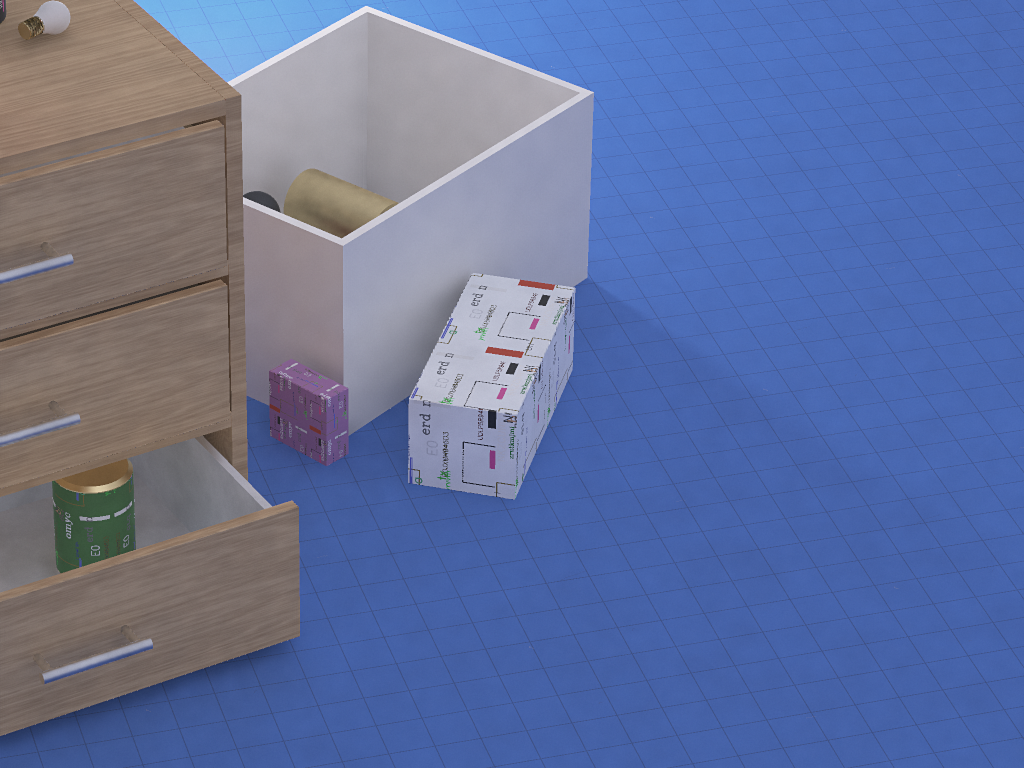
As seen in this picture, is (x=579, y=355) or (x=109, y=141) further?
(x=579, y=355)

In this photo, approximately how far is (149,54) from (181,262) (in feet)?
0.62

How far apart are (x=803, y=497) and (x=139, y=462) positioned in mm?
638

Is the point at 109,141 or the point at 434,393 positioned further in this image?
the point at 434,393

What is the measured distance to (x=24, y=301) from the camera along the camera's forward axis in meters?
3.48

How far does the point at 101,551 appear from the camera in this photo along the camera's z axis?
3693 mm

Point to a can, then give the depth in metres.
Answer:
[94,515], 3.671 metres

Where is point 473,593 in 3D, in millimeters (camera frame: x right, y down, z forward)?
(-36, 194, 3752)

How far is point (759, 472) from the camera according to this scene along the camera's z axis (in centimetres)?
393.3

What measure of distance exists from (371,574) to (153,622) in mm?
286

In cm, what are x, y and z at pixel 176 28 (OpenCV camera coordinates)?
(-38.9, -41.2, 469.3)

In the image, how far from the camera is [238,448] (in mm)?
3703

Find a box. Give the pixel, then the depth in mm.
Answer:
[491,386], 3872 mm

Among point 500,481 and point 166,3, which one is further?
point 166,3

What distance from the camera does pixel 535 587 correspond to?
376.2 cm

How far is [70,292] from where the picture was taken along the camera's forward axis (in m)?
3.50

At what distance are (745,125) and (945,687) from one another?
41.45 inches

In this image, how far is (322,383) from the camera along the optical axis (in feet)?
12.82

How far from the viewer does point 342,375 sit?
392.8 centimetres
